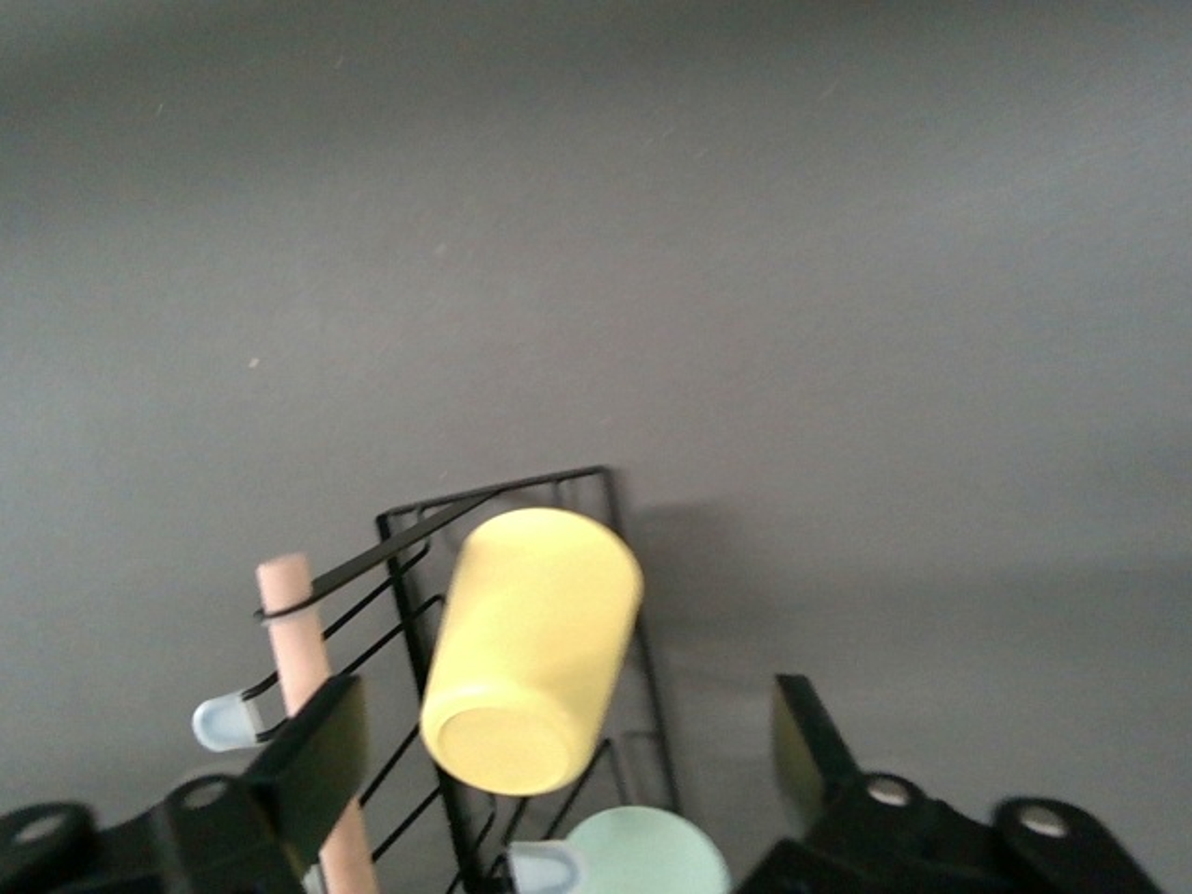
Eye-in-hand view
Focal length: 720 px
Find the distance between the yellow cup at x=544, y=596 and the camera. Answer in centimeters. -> approximately 25.6 centimeters
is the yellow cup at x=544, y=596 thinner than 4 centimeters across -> nope
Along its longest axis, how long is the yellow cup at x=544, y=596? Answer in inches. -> approximately 4.0 inches
